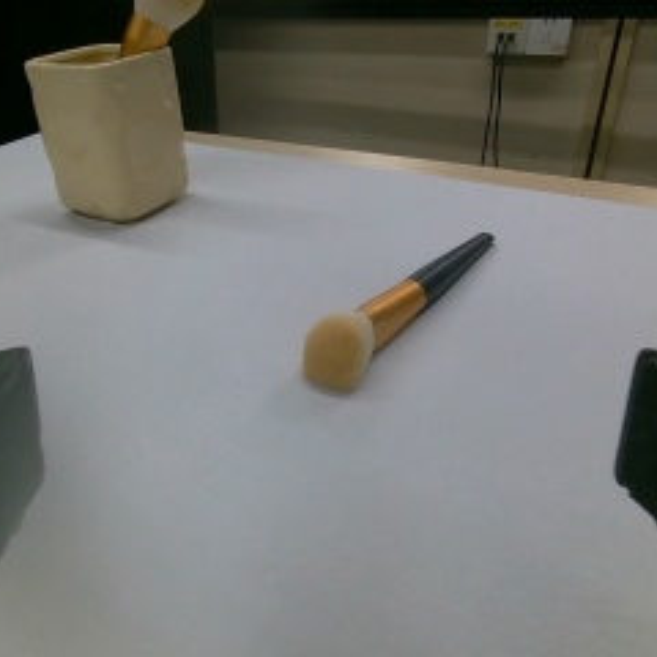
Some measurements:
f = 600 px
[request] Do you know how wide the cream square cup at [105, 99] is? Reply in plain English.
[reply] Side to side, the width of the cream square cup at [105, 99] is about 98 mm.
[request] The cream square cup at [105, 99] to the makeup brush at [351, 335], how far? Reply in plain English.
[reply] The estimated distance from the makeup brush at [351, 335] to the cream square cup at [105, 99] is 242 mm.
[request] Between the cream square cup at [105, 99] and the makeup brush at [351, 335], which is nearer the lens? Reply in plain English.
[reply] Of the two, the makeup brush at [351, 335] and the cream square cup at [105, 99], the one nearest the camera is the makeup brush.
